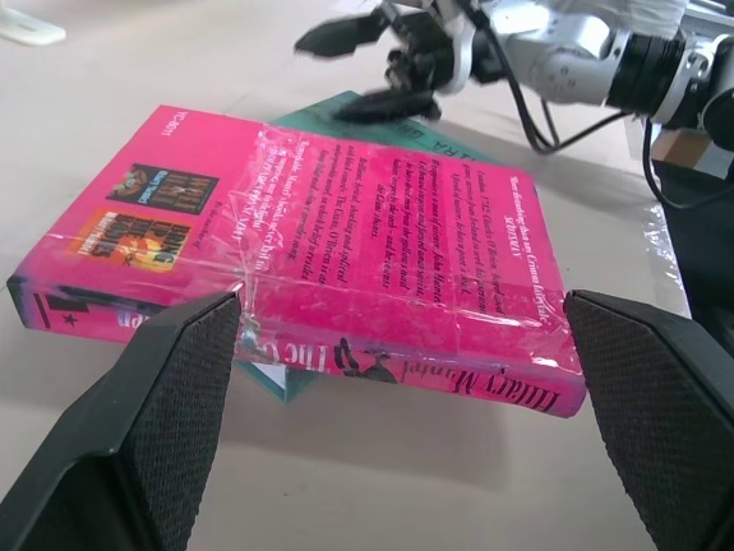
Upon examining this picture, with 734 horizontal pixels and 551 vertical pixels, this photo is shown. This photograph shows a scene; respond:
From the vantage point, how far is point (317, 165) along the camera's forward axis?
27.2cm

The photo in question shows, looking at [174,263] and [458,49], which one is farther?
[458,49]

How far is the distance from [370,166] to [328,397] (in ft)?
0.417

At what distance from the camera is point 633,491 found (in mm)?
79

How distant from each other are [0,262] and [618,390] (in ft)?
0.987

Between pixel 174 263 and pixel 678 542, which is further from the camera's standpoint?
pixel 174 263

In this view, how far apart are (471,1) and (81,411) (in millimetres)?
355

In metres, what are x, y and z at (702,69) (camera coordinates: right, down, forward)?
(0.242, -0.149, 0.364)

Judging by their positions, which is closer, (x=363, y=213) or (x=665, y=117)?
(x=363, y=213)

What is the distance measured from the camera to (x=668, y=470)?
0.070 metres

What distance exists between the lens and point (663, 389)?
0.072m

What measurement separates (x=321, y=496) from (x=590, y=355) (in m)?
0.145

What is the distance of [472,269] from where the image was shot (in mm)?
231

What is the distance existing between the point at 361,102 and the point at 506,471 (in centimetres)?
28.2

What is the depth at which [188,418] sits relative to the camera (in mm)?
73

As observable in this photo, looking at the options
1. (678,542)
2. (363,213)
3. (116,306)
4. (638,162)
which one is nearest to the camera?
(678,542)

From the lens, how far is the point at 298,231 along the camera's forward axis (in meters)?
0.231

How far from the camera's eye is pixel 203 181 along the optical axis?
9.66 inches

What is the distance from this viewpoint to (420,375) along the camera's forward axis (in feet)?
0.638

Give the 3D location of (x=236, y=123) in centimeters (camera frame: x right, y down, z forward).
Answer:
(-7.6, -8.9, 29.0)

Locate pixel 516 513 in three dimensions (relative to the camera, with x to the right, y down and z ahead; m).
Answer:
(0.063, 0.101, 0.213)

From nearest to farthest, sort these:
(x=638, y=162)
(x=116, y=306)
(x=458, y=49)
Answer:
(x=116, y=306)
(x=458, y=49)
(x=638, y=162)

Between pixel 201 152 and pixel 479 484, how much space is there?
0.212 meters
